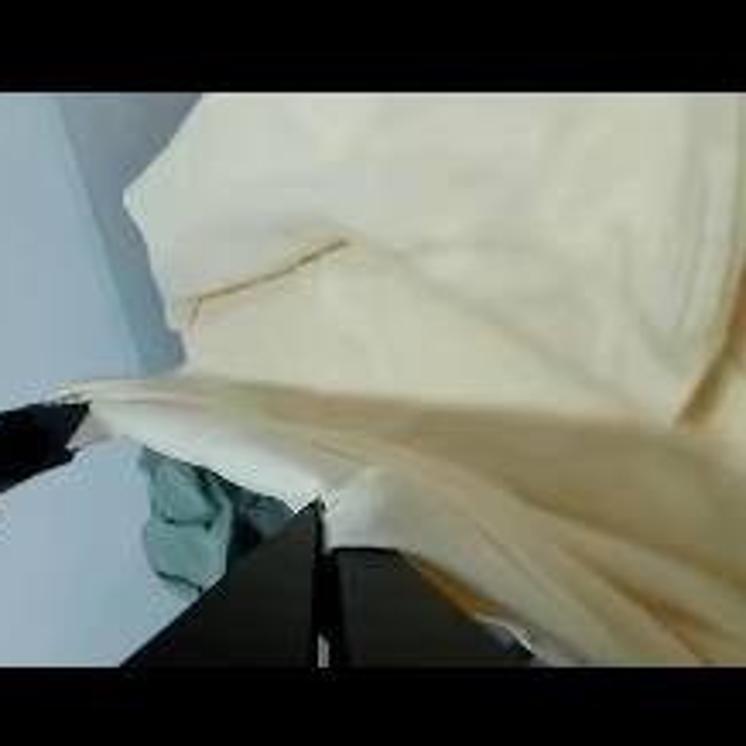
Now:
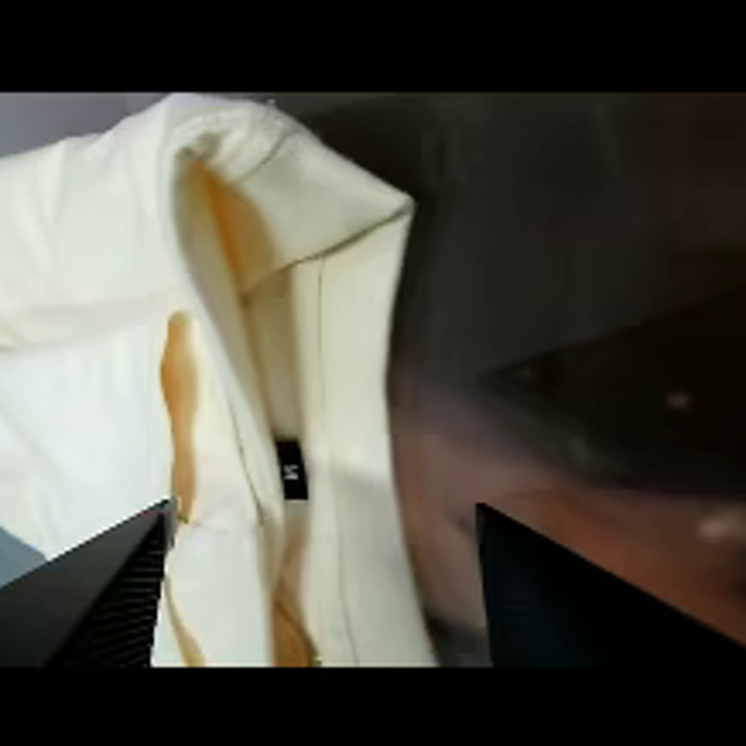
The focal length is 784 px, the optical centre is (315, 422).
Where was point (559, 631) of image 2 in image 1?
on the gripper
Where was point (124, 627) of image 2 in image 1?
on the gripper
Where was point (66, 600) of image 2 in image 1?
on the gripper
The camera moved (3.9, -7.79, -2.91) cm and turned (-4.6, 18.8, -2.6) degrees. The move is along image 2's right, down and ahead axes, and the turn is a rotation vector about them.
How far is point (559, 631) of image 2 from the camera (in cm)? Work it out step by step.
Same point in image 1: it moves with the camera, so can't triangulate
Depth by eye: about 13.9 cm
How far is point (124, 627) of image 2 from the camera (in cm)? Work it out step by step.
Same point in image 1: it moves with the camera, so can't triangulate
Depth by eye: about 16.4 cm
